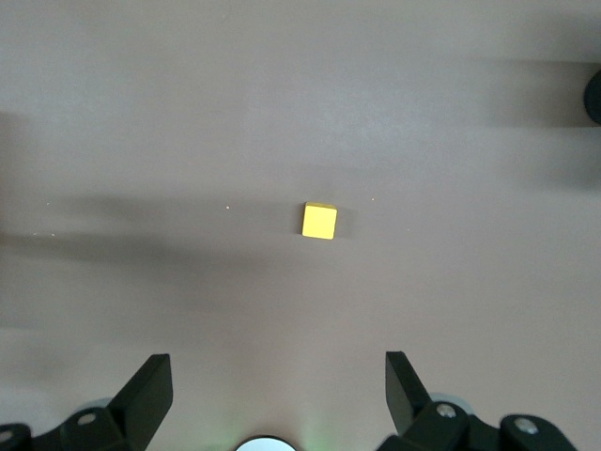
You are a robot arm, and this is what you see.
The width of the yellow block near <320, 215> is 5 cm.
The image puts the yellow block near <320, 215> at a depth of 57 cm.
